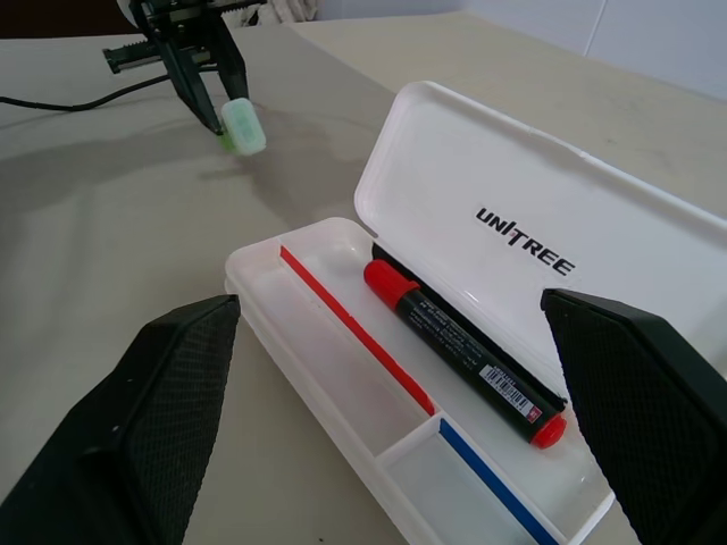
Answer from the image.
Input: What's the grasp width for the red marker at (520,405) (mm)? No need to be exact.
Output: 16 millimetres.
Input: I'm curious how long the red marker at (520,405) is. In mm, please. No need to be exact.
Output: 124 millimetres.
